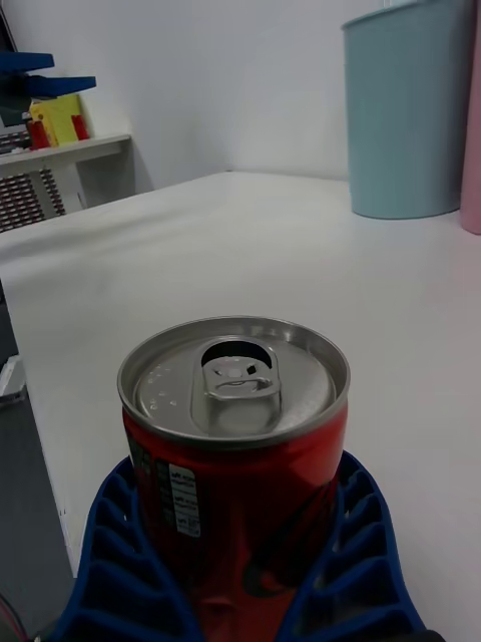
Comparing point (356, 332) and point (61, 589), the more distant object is point (61, 589).
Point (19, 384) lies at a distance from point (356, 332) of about 186.8 centimeters.
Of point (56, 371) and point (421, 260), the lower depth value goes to point (56, 371).
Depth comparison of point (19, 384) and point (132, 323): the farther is point (19, 384).
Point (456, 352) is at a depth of 25.3 centimeters.
